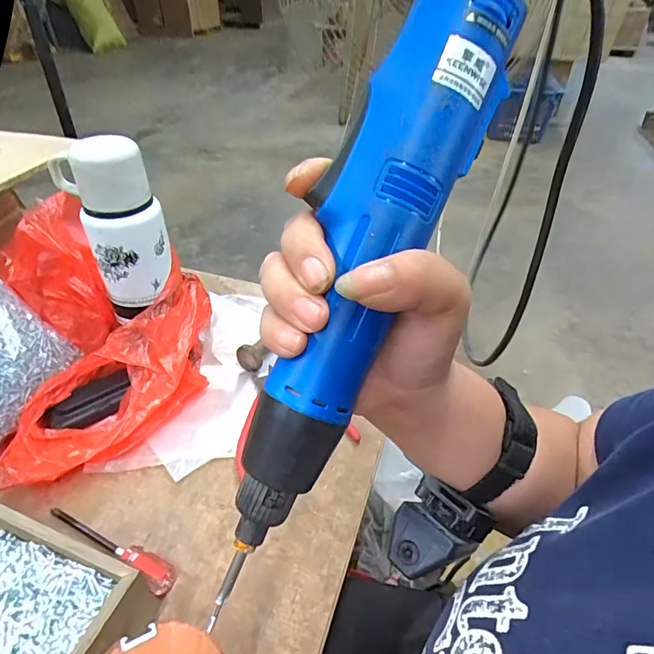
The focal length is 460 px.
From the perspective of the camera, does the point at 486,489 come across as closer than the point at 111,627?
Yes

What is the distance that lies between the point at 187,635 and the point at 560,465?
0.750 ft

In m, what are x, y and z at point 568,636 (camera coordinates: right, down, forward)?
(0.080, 0.103, 0.152)

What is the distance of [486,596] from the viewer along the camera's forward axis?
198 mm

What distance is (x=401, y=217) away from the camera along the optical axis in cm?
16.7

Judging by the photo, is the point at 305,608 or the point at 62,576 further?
the point at 305,608

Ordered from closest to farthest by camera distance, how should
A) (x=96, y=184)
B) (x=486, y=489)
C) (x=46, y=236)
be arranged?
(x=486, y=489) < (x=96, y=184) < (x=46, y=236)

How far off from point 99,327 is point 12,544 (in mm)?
226

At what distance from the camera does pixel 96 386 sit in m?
0.496

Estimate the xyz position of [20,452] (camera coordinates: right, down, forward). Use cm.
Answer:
(-28.3, 11.6, 42.2)

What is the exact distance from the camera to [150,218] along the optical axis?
1.426ft

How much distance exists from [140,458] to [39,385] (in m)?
0.128

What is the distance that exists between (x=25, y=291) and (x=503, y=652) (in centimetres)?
52.4

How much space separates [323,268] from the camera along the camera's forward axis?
165 millimetres

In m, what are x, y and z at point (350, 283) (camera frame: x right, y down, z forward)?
(0.008, -0.015, 0.157)

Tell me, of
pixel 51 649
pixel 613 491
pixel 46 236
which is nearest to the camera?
pixel 613 491

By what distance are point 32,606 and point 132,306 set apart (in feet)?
0.885

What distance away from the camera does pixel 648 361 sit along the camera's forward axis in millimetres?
1777

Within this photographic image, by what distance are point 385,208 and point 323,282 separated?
0.115 ft

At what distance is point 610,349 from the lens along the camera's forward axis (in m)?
1.730

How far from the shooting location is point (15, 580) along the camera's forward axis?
1.029 ft

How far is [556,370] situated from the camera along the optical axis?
1.578 m

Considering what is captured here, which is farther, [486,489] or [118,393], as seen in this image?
[118,393]
